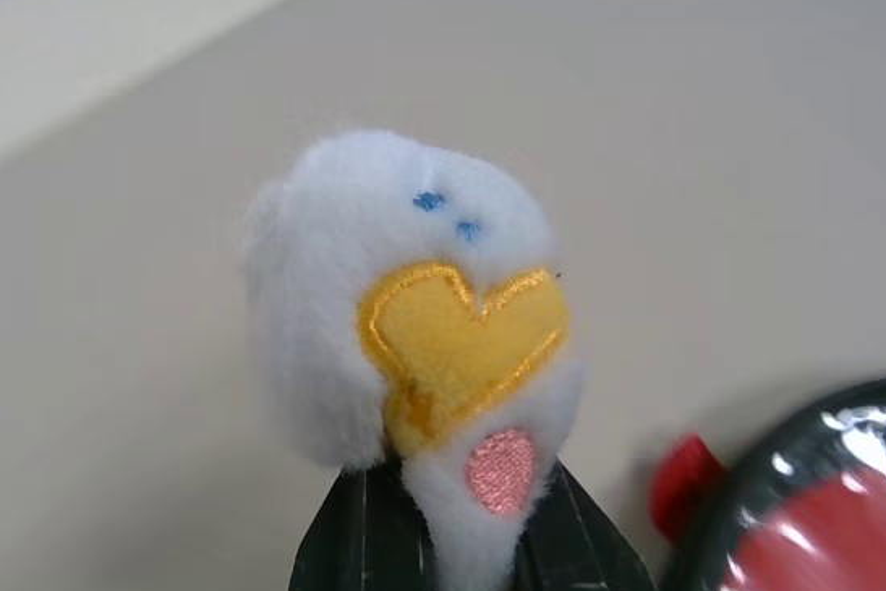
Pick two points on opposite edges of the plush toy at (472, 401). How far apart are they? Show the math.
True span ~ 3.5 cm
Edges: (294, 438), (581, 380)
Apparent span = sqrt((581 - 294)**2 + (438 - 380)**2) = 293 px
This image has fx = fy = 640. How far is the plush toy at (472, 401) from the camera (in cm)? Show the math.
Distance from the camera = focal length * true span / apparent span = 640 * 3.5 / 293 = 7.6 cm
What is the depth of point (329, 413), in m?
0.073
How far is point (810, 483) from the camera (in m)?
0.158
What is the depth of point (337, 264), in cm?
7.2
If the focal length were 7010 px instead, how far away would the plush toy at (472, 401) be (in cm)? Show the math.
Distance from the camera = focal length * true span / apparent span = 7010 * 3.5 / 293 = 83.7 cm
